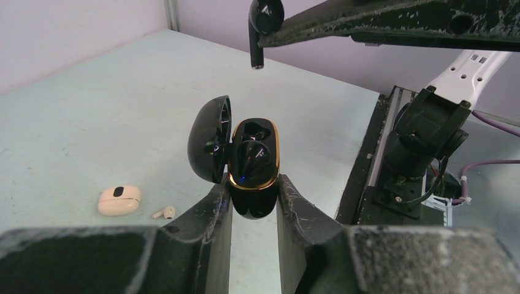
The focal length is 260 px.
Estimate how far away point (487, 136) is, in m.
0.564
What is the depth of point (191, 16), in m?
0.832
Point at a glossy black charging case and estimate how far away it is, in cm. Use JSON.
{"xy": [249, 154], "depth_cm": 11.3}
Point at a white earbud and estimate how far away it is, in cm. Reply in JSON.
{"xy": [167, 212], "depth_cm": 36.6}
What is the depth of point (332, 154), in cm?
49.1
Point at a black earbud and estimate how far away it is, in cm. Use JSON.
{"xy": [273, 16], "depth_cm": 10.5}
